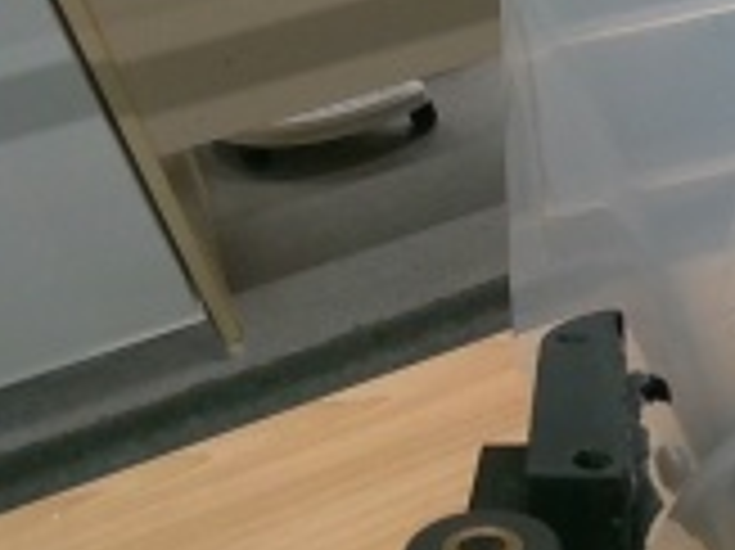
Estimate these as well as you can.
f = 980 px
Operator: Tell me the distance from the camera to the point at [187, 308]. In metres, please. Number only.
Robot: 1.51
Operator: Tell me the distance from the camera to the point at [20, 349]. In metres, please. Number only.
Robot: 1.48
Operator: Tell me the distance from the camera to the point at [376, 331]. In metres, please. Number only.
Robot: 1.51
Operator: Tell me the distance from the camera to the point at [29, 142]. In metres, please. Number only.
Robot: 1.34
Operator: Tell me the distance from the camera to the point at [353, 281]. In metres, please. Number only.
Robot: 1.64
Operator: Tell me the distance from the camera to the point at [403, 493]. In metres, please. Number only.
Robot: 0.42
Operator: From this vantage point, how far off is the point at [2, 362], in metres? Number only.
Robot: 1.49
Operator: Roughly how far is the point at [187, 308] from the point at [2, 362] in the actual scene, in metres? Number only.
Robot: 0.25
